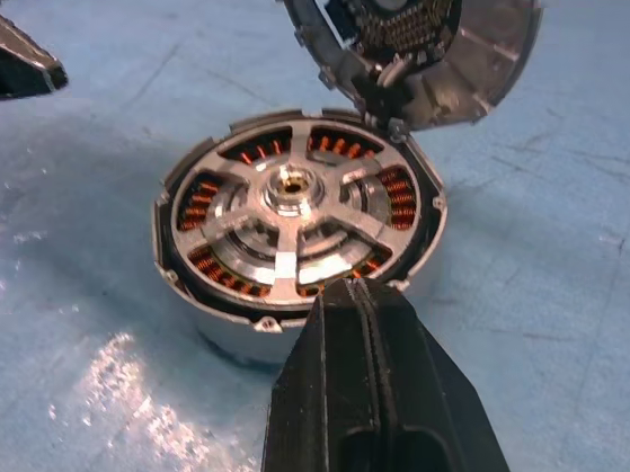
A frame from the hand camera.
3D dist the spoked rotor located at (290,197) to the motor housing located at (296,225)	1 centimetre.
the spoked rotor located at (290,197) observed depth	14 centimetres.
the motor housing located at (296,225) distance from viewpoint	14 centimetres.
